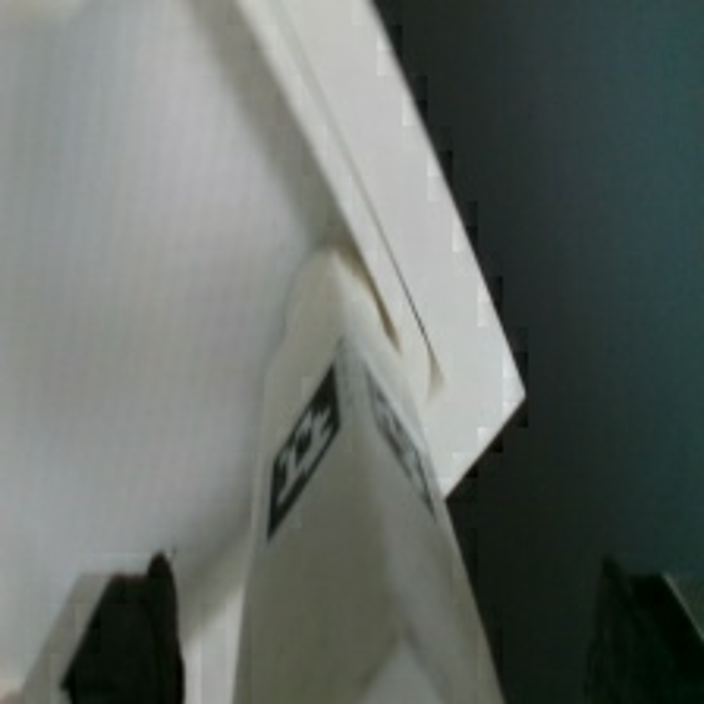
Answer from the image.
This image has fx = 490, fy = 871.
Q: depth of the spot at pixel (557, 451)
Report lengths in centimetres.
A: It's roughly 20.7 centimetres from the lens.
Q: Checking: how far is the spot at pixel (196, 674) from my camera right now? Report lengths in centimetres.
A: 17.7 centimetres from the camera.
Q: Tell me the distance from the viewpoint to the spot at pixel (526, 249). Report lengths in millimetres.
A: Maybe 190 millimetres.
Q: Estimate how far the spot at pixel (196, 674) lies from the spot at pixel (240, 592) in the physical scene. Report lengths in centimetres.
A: It comes to 2.3 centimetres.
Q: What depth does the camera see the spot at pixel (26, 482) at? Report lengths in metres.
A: About 0.183 metres.
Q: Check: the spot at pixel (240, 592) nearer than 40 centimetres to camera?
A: Yes
